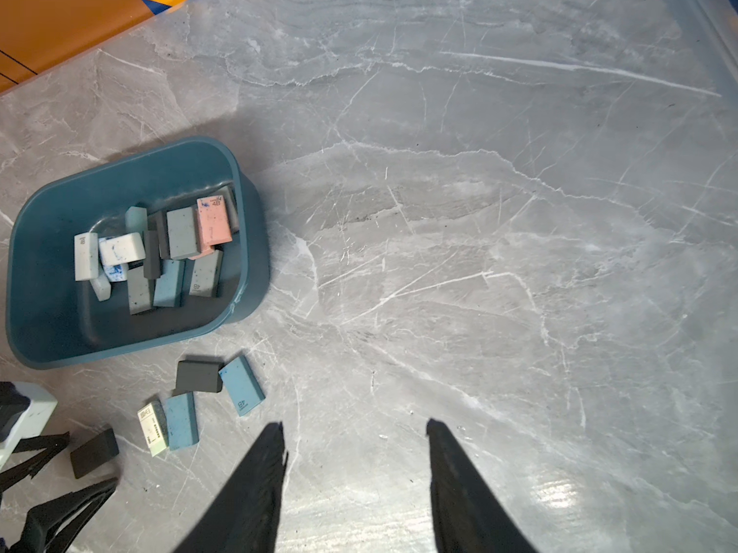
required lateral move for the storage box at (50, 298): Left.
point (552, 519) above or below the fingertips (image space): Below.
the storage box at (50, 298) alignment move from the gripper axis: 312 millimeters to the left, 98 millimeters down.
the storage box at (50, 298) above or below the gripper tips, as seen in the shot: Above.
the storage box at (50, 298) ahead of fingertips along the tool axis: 213 millimeters.
